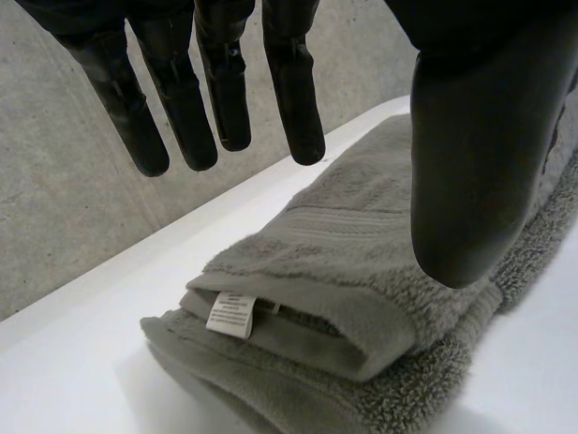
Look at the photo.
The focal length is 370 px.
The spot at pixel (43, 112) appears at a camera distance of 52.8 cm.
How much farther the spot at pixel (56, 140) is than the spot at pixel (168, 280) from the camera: 10.5 cm.
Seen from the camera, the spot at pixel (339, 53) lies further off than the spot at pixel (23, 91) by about 35.2 cm.
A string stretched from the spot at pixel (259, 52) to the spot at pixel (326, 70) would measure 18.0 cm.
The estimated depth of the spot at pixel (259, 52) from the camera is 73.7 cm.
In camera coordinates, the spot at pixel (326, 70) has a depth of 84.4 cm.
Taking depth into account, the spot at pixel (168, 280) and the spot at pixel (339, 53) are 68.3 cm apart.
